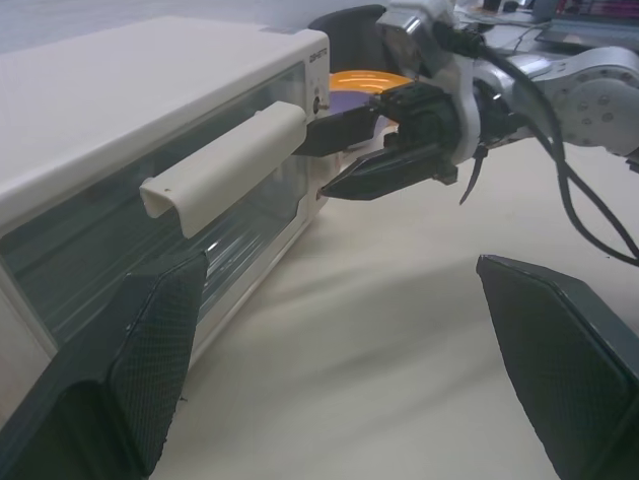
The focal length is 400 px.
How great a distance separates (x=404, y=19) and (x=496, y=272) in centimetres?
18.4

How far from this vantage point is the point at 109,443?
0.202 feet

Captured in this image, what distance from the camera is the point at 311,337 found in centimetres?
30.1

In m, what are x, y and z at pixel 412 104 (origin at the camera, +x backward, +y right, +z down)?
(-0.246, 0.057, -0.084)

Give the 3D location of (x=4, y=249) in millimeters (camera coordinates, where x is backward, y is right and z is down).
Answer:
(-145, -116, 3)

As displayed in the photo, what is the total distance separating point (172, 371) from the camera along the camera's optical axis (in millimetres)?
77

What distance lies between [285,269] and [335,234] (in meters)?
0.07

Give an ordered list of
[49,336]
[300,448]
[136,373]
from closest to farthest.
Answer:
1. [136,373]
2. [49,336]
3. [300,448]

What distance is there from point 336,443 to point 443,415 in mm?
70

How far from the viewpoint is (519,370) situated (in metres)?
0.08

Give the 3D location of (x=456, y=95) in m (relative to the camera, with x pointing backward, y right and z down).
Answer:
(-0.242, 0.083, -0.088)

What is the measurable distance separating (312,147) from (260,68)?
2.88 inches

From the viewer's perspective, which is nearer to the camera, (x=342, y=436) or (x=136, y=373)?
(x=136, y=373)

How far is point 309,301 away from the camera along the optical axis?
12.90 inches

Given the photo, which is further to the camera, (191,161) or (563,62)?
(563,62)

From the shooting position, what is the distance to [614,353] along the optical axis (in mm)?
60

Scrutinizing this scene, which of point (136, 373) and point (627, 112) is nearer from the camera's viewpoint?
point (136, 373)

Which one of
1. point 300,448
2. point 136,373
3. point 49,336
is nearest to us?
point 136,373

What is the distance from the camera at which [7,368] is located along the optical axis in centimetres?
14.5

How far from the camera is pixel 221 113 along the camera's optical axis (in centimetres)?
21.2

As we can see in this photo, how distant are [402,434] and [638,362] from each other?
20.9 centimetres

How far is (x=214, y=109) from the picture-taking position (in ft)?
0.67

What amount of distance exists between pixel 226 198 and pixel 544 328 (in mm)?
152
